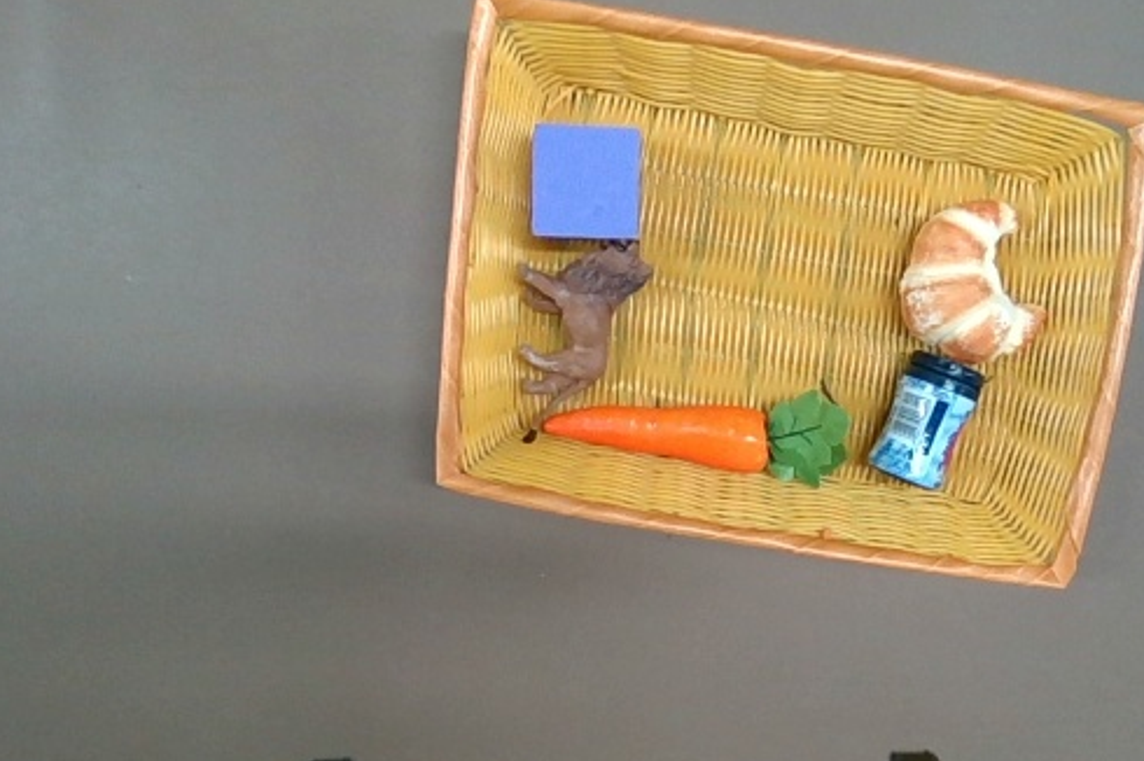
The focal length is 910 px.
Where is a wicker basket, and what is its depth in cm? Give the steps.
Location: (799, 157)
Edges: (451, 239), (1123, 349)
Span in pixels = √((1123 - 451)² + (349 - 239)²) = 681 px
Actual span ≈ 39.3 cm
Distance = focal length · actual span / span in pixels = 910 · 39.3 / 681 = 52.5 cm
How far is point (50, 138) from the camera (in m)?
0.56
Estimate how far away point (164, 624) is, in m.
0.61
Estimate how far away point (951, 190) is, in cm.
56.8
